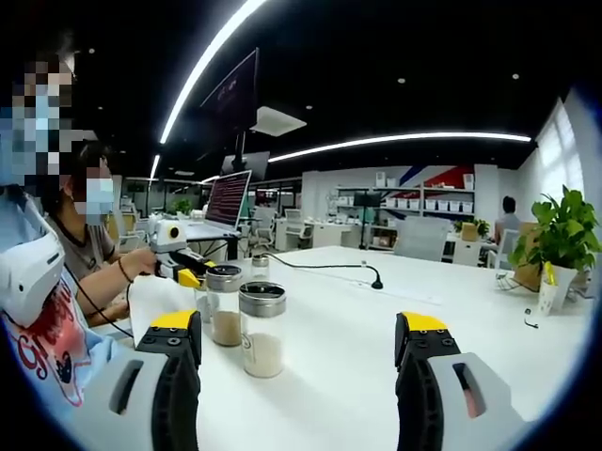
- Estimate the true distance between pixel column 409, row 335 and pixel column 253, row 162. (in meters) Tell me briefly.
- My estimate is 2.2 meters.
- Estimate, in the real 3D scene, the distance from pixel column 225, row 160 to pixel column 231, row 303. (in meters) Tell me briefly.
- That's roughly 2.2 meters.
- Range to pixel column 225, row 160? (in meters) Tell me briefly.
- Pixel column 225, row 160 sits about 2.1 meters away.
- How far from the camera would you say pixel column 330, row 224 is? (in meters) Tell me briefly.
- The camera is 4.0 meters from pixel column 330, row 224.
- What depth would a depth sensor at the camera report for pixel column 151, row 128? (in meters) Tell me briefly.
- Depth: 3.0 meters.
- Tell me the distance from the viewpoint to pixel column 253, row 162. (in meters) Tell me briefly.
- Maybe 2.1 meters.
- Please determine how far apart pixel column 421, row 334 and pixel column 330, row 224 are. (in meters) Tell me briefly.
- Roughly 4.0 meters in a straight line.
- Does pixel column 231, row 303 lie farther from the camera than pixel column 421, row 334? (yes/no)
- yes
